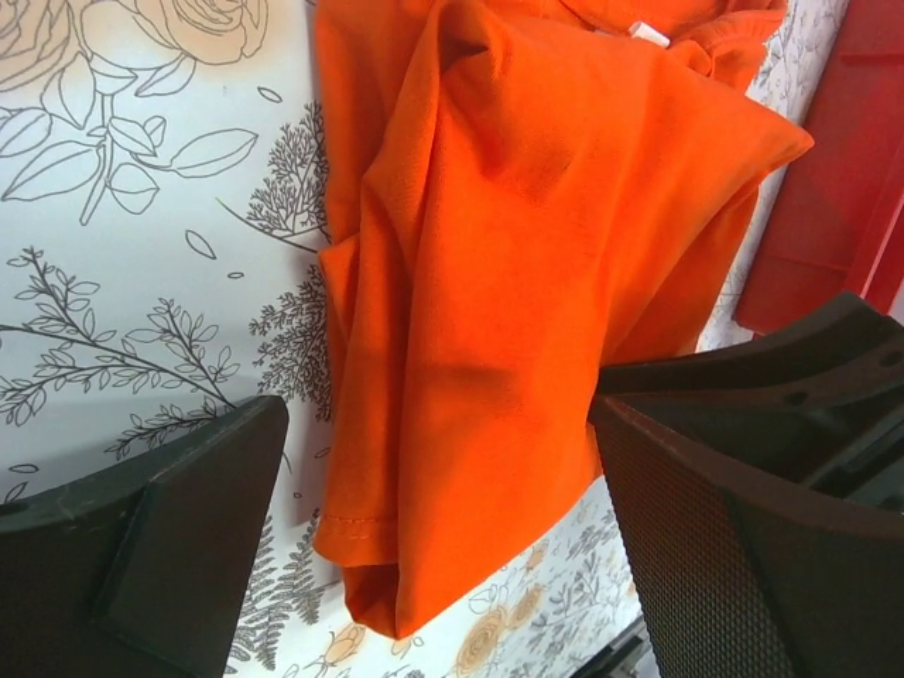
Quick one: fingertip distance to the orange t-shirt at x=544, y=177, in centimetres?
6.9
